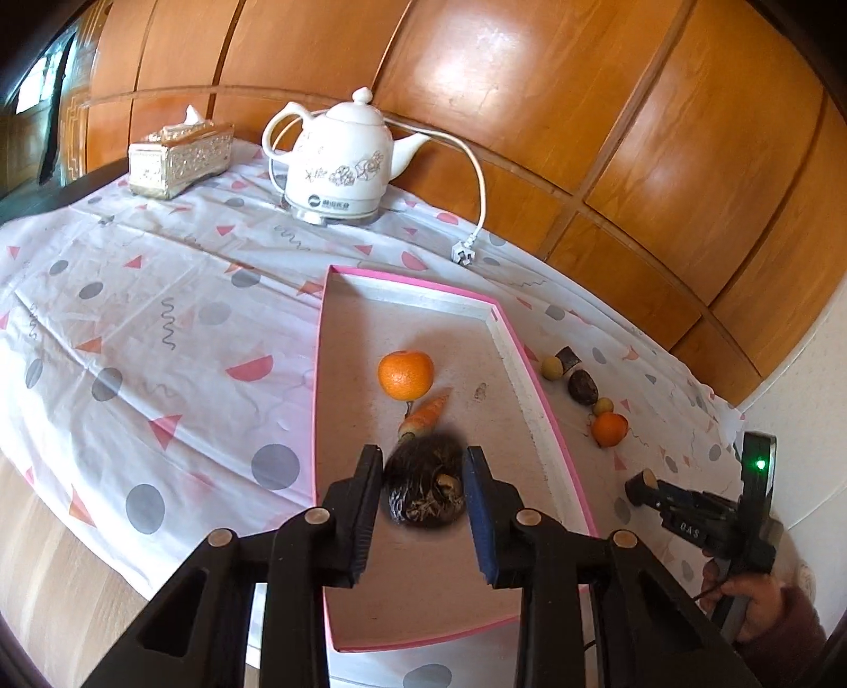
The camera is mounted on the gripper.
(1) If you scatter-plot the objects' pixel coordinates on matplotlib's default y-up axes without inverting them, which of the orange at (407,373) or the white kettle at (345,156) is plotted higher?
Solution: The orange
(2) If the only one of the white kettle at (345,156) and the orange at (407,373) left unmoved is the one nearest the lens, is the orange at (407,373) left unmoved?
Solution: Yes
